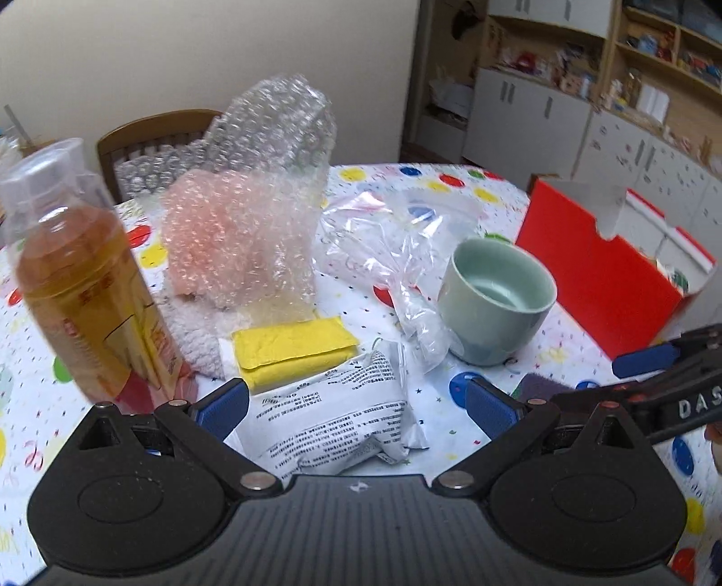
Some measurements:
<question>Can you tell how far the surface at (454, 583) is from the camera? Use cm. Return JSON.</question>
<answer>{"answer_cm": 3.4}</answer>
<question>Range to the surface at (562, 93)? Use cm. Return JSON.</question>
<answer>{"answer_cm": 152.3}</answer>
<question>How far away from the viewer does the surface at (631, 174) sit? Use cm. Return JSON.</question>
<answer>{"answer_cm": 132.2}</answer>
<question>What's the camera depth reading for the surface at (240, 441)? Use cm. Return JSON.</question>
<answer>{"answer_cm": 19.5}</answer>
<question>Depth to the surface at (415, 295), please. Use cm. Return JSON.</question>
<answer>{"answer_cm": 27.2}</answer>
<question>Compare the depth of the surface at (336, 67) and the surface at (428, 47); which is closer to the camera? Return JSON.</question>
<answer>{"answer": "surface at (336, 67)"}</answer>
